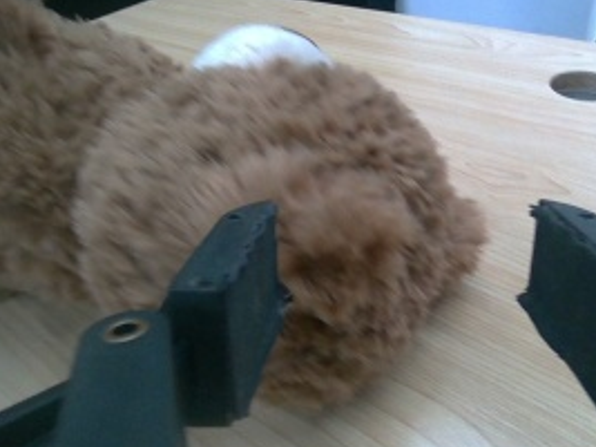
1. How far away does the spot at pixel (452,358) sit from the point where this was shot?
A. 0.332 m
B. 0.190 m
B. 0.190 m
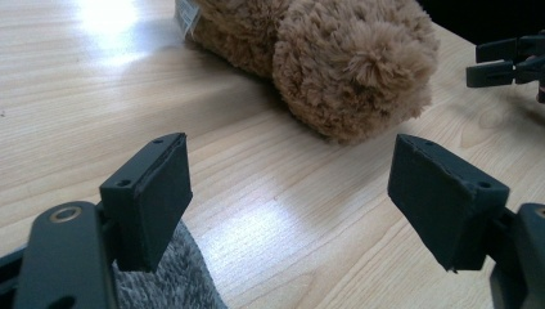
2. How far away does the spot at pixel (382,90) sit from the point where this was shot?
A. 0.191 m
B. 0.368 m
A. 0.191 m
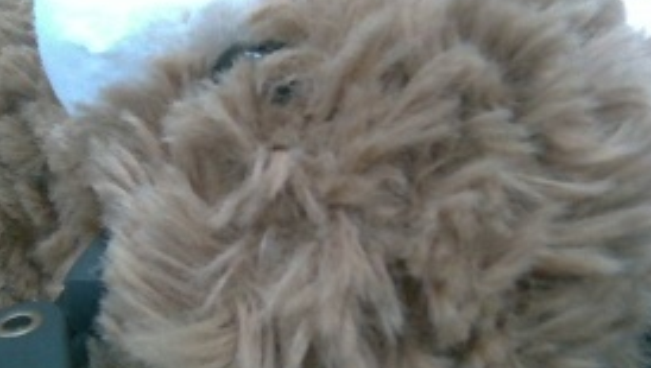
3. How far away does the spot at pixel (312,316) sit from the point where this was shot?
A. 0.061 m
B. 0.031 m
A. 0.061 m
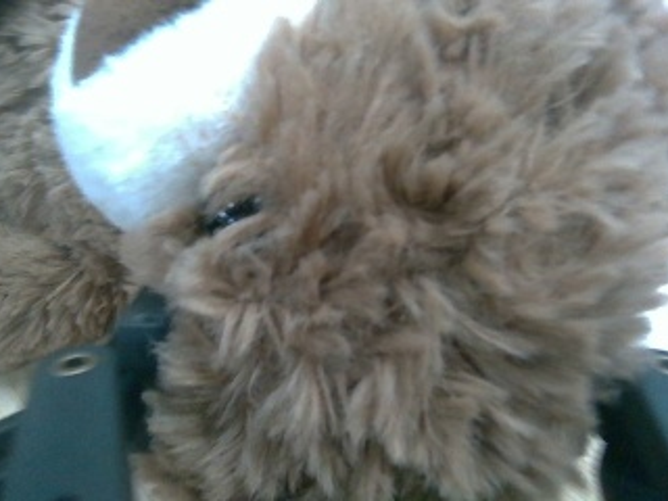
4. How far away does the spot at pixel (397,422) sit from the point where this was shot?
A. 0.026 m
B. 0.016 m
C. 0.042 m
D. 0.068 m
D. 0.068 m
